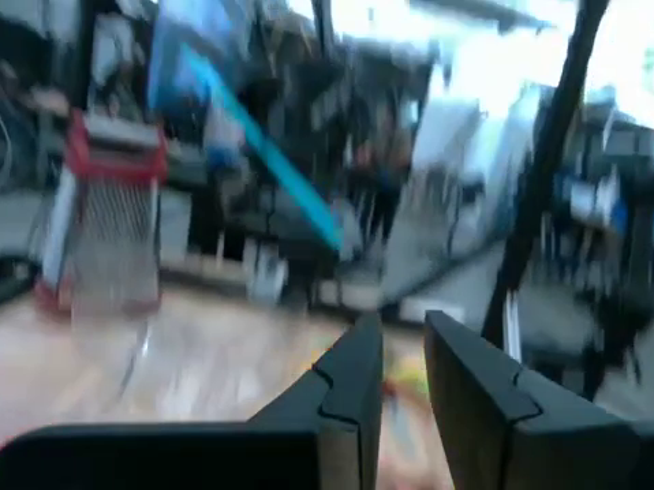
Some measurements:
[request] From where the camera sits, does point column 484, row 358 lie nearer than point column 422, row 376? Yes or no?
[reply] Yes
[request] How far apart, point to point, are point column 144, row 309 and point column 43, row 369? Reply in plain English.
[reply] Around 17.4 cm, point to point.
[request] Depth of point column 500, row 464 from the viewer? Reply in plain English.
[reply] I'd say 6.1 cm.
